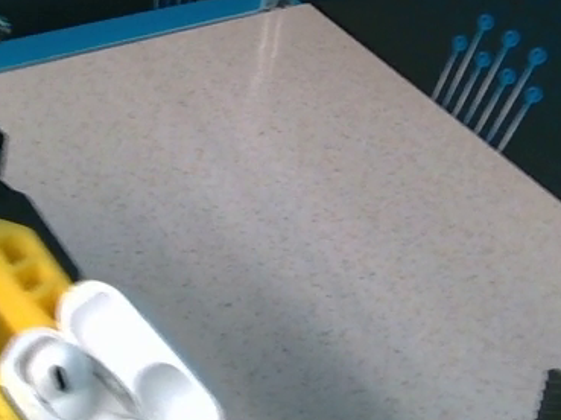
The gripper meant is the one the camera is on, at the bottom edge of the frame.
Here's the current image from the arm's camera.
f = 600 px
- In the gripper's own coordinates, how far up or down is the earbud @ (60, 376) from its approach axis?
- Down: 46 millimetres
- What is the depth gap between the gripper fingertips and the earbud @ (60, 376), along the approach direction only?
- 52 millimetres
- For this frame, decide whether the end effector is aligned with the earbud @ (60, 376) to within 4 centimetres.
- No
